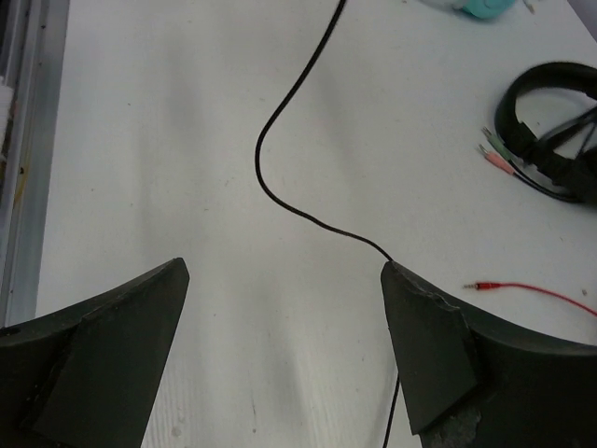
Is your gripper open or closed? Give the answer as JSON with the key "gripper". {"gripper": "open"}
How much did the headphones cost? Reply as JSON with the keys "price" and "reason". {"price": null, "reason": "I can't tell the price from the image."}
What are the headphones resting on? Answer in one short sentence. The headphones are resting on a white surface.
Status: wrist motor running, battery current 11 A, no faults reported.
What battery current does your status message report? 11 A
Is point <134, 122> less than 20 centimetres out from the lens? no
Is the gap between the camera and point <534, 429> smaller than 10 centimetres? yes
